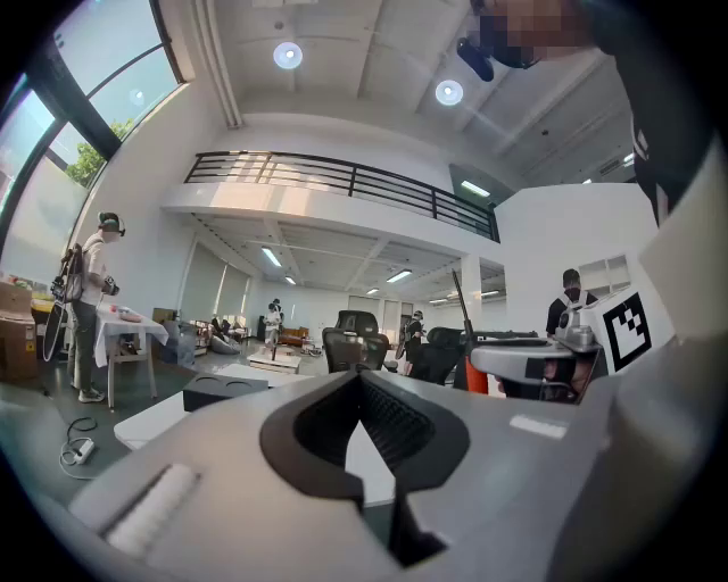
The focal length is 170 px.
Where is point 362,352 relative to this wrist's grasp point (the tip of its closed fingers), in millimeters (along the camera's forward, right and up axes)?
(1122, -1, -432)

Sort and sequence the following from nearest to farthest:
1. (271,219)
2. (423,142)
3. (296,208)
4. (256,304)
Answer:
1. (296,208)
2. (271,219)
3. (423,142)
4. (256,304)

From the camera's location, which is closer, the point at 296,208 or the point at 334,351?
the point at 334,351

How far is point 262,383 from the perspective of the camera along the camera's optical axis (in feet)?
1.590

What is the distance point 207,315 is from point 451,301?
6999 mm

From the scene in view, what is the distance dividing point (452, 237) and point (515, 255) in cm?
145.1

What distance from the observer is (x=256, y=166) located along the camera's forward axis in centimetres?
234.1

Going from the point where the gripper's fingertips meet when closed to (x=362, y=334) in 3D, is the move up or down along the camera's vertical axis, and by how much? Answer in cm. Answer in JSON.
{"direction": "down", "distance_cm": 28.7}

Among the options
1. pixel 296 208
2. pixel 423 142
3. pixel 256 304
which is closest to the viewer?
pixel 296 208

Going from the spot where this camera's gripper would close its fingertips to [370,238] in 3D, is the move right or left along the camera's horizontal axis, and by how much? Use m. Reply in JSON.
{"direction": "right", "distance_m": 0.154}

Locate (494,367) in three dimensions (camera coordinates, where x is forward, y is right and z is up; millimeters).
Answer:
(124, 119, -72)

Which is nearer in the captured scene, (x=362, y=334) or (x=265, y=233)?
(x=362, y=334)

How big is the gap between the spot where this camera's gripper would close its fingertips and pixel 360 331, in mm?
1145

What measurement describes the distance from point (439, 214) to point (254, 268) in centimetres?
531.7

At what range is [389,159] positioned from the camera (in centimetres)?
296.5

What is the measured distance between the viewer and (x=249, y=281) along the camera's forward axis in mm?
4858

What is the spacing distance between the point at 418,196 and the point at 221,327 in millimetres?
6418

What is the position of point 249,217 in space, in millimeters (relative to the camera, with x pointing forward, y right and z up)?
(2583, -1958, 1237)

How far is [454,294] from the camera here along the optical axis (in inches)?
180.92

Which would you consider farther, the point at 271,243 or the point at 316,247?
the point at 316,247

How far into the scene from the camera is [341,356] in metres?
1.292

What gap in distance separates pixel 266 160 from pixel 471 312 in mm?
4343

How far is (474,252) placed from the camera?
8.934 feet

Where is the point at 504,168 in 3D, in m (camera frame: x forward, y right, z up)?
(3.071, 3.632, 3.037)

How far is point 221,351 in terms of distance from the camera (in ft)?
12.402

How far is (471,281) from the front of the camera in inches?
102.95

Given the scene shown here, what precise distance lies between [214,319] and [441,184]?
6.903 meters
